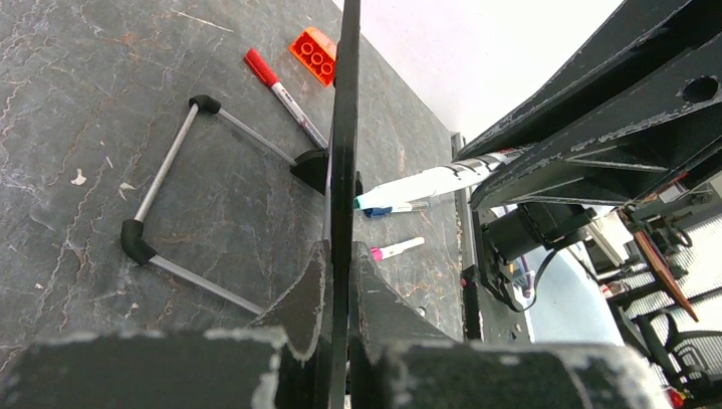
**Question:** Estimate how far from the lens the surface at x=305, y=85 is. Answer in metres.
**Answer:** ~0.483 m

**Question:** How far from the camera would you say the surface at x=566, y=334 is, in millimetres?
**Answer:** ~694 mm

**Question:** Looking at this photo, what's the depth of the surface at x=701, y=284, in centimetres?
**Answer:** ~321.2 cm

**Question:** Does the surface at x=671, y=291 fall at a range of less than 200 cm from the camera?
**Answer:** no

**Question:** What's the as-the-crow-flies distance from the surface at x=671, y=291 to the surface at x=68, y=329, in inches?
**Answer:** ~139.9 in

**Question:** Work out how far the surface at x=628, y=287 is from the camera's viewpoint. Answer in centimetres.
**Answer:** ~309.6 cm

